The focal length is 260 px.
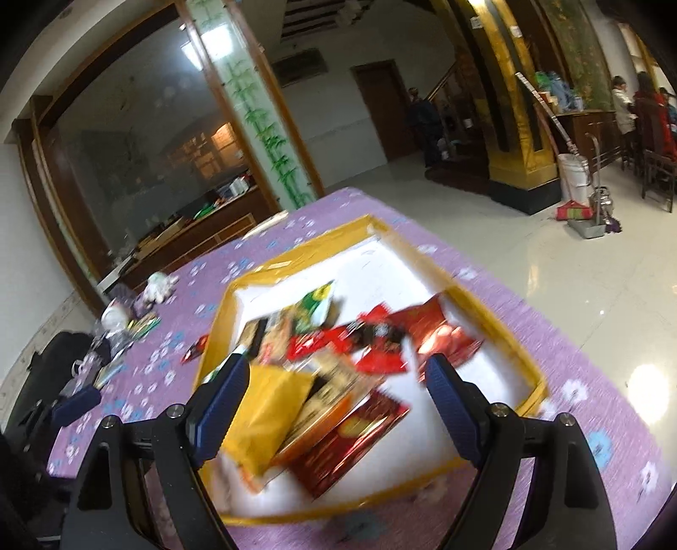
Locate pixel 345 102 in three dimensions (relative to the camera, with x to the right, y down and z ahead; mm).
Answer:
(135, -3220, 3757)

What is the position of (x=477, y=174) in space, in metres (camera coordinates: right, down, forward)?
(1.368, -1.082, 2.121)

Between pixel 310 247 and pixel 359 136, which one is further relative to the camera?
pixel 359 136

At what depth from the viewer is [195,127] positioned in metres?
1.081

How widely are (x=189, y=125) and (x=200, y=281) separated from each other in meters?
1.115

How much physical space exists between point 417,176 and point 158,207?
3065mm

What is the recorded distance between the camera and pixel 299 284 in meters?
0.353

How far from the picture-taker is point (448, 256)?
277 millimetres

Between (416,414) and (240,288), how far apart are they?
0.989 feet

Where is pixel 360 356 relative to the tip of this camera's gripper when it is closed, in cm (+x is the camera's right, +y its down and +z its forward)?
(1.8, 2.2, 7.9)

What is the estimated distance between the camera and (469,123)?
2519mm

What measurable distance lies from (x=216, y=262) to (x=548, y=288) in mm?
1453

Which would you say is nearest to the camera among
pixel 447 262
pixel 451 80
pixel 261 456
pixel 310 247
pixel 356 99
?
pixel 261 456

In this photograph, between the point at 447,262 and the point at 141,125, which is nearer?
the point at 447,262

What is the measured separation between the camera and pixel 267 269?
36.6 centimetres

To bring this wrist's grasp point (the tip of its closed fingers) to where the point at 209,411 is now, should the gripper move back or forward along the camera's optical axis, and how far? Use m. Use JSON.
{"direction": "back", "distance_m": 0.057}

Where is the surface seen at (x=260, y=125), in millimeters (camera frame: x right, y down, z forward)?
(-412, -863, 1167)

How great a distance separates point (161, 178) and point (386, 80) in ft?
14.746

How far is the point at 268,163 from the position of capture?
1279 mm

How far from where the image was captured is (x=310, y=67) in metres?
3.314

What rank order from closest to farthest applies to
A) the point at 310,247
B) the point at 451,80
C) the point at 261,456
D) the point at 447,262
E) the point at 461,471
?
1. the point at 461,471
2. the point at 261,456
3. the point at 447,262
4. the point at 310,247
5. the point at 451,80

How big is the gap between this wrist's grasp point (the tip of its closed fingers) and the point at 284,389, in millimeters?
53

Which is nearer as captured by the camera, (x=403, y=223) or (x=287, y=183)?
(x=403, y=223)

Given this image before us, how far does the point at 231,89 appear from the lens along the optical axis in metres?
1.018

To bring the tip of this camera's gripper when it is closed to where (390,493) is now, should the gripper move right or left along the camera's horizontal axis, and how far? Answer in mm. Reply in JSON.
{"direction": "right", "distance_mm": 23}

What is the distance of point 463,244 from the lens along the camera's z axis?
1.622m

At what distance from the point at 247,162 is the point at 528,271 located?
5.257 feet
